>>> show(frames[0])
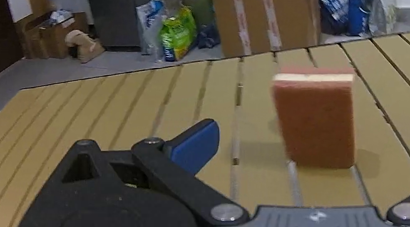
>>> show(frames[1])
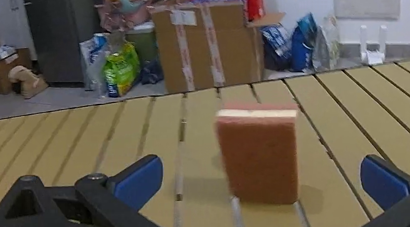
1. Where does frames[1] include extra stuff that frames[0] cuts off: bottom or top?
top
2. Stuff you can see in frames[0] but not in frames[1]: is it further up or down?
down
